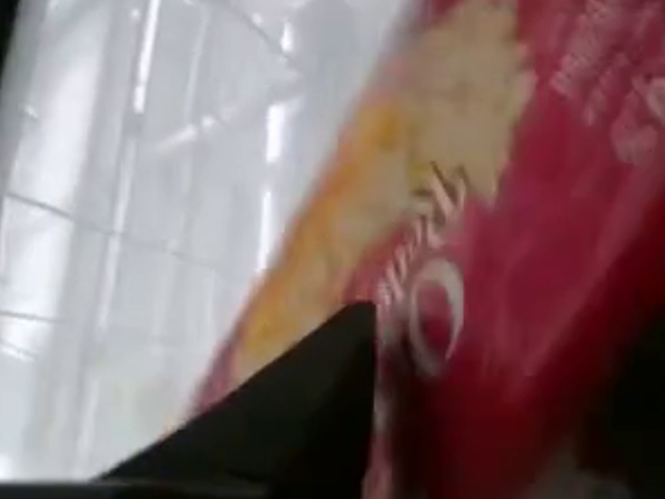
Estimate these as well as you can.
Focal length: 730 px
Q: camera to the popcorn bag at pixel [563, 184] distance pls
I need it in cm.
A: 8.1 cm
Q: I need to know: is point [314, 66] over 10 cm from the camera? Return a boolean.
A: true
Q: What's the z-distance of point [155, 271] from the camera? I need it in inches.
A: 9.5 in
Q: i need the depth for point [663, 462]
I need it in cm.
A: 8.3 cm
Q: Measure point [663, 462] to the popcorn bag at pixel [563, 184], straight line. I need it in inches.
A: 1.4 in
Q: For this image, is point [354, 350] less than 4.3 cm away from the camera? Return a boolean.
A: false
